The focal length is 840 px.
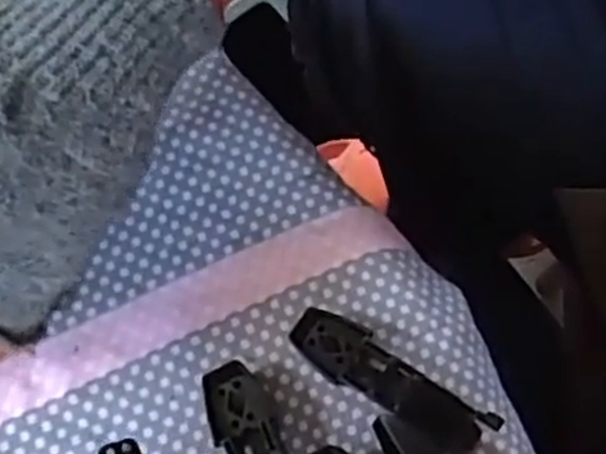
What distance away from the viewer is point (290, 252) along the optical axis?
0.936 feet

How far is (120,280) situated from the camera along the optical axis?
292mm

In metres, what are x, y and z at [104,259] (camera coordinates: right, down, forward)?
(-0.063, 0.010, 0.293)

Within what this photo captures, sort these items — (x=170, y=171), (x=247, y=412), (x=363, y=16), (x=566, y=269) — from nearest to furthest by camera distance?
(x=247, y=412) → (x=170, y=171) → (x=363, y=16) → (x=566, y=269)

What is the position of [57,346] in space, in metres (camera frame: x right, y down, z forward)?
(-0.076, 0.037, 0.288)

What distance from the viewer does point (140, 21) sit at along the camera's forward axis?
0.238m

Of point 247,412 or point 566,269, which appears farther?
point 566,269

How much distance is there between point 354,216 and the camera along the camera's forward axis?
28.9 cm

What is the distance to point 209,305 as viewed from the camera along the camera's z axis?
0.285 meters

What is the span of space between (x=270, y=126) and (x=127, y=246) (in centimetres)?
6.2

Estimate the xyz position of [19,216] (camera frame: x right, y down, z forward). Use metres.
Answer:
(-0.072, -0.003, 0.236)

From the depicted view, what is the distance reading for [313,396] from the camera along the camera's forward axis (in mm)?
272

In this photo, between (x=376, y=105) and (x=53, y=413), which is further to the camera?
(x=376, y=105)

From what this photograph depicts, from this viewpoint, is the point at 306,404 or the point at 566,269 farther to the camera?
the point at 566,269

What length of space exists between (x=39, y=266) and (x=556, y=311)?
0.272 m

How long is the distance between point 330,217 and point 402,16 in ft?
0.412

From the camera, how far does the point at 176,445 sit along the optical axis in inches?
10.87

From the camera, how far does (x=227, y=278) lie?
0.939 ft

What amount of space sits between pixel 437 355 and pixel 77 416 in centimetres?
11.4

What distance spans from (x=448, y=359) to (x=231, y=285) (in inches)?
2.95

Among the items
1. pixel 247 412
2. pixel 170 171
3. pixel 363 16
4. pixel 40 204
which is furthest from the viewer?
pixel 363 16

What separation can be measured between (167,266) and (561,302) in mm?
228

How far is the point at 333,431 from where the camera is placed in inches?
10.53
